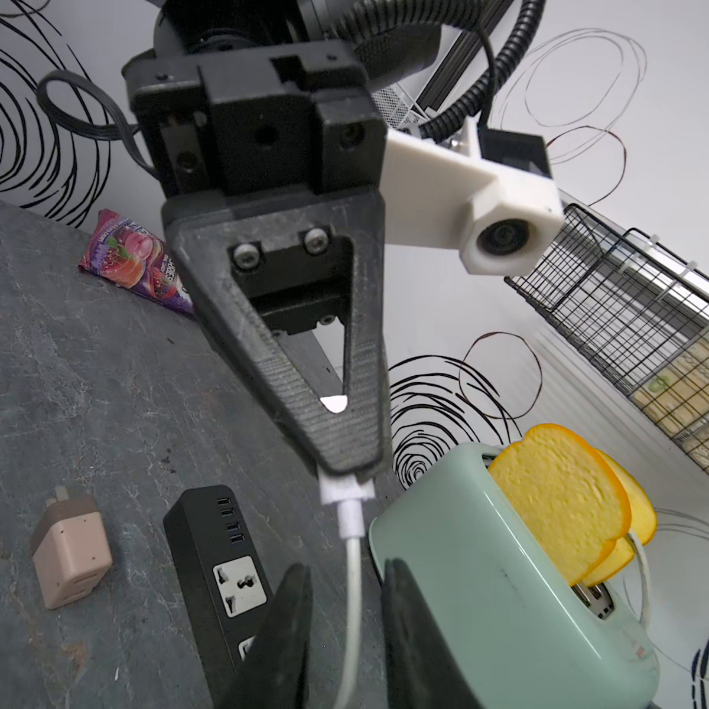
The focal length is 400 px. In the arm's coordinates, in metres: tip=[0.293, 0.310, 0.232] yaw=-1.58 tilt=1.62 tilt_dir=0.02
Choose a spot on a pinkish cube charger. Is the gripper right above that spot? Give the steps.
Pinkish cube charger: pixel (70, 553)
Going straight down, the gripper lands: below the image
Offset right in the image ≈ -0.069 m
Offset up in the image ≈ 0.097 m
Image right, in the arm's axes = (cos(yaw), sin(yaw)) = (cos(-1.58), sin(-1.58)) = (-0.009, -1.000)
Image up, in the arm's axes = (-sin(yaw), cos(yaw)) = (1.000, -0.009)
Move = offset right × image right + offset up × image up = -0.069 × (-0.009, -1.000) + 0.097 × (1.000, -0.009) = (0.098, 0.068) m
Target = tip + move = (0.293, 0.310) + (0.098, 0.068) = (0.391, 0.378) m
Distance to move = √(0.098² + 0.068²) = 0.119 m
Lined up (within 0.02 m)? 0.119 ≥ 0.02, so no
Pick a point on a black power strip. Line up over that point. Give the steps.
Black power strip: pixel (215, 553)
Going straight down, the gripper lands: below the image
Offset right in the image ≈ 0.013 m
Offset up in the image ≈ 0.146 m
Image right, in the arm's axes = (cos(yaw), sin(yaw)) = (cos(-1.58), sin(-1.58)) = (-0.009, -1.000)
Image up, in the arm's axes = (-sin(yaw), cos(yaw)) = (1.000, -0.009)
Move = offset right × image right + offset up × image up = 0.013 × (-0.009, -1.000) + 0.146 × (1.000, -0.009) = (0.146, -0.014) m
Target = tip + move = (0.293, 0.310) + (0.146, -0.014) = (0.439, 0.296) m
Distance to move = √(0.146² + (-0.014)²) = 0.147 m
Lined up already (within 0.02 m)? 0.147 ≥ 0.02, so no
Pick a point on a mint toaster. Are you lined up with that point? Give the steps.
Mint toaster: pixel (497, 582)
Going straight down, the gripper lands: below the image
Offset right in the image ≈ 0.221 m
Offset up in the image ≈ 0.166 m
Image right, in the arm's axes = (cos(yaw), sin(yaw)) = (cos(-1.58), sin(-1.58)) = (-0.009, -1.000)
Image up, in the arm's axes = (-sin(yaw), cos(yaw)) = (1.000, -0.009)
Move = offset right × image right + offset up × image up = 0.221 × (-0.009, -1.000) + 0.166 × (1.000, -0.009) = (0.164, -0.222) m
Target = tip + move = (0.293, 0.310) + (0.164, -0.222) = (0.457, 0.088) m
Distance to move = √(0.164² + (-0.222)²) = 0.276 m
Lined up (within 0.02 m)? 0.276 ≥ 0.02, so no
